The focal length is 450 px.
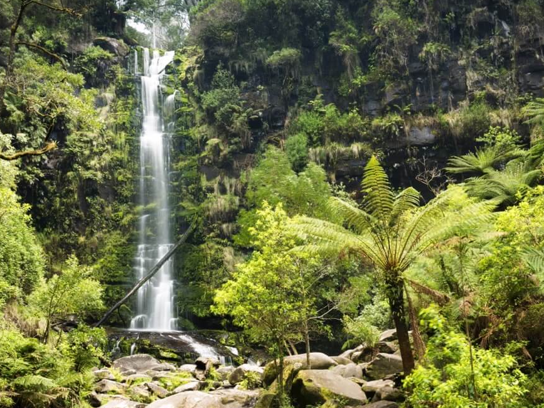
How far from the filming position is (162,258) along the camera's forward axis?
83.7ft

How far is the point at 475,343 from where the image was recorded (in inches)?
327

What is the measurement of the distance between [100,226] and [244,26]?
15.8m

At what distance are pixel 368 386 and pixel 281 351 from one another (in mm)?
2336

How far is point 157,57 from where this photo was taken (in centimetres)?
3368

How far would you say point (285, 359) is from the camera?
12.6 meters

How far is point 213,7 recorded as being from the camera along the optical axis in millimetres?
29425

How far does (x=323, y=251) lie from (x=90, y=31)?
29.6 m

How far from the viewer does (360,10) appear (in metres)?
28.2

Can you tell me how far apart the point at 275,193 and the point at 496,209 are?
8461 mm

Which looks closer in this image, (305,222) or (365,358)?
(305,222)

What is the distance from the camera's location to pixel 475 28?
988 inches

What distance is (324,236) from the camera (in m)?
8.23

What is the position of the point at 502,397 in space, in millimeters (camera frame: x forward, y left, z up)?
(4860, -2533, -2121)

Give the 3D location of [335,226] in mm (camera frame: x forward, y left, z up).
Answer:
(8646, -1232, -432)

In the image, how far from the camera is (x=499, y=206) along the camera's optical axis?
14.9 m

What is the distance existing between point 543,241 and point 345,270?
10730mm

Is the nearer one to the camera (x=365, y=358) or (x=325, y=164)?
(x=365, y=358)

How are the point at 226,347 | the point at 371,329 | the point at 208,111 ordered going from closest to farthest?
the point at 371,329 < the point at 226,347 < the point at 208,111

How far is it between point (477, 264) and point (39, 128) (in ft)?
69.8

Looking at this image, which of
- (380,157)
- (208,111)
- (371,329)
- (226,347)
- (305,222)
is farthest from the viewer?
(208,111)

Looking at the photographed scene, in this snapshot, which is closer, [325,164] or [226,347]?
[226,347]

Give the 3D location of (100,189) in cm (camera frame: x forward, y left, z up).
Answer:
(2691, 1031, 88)
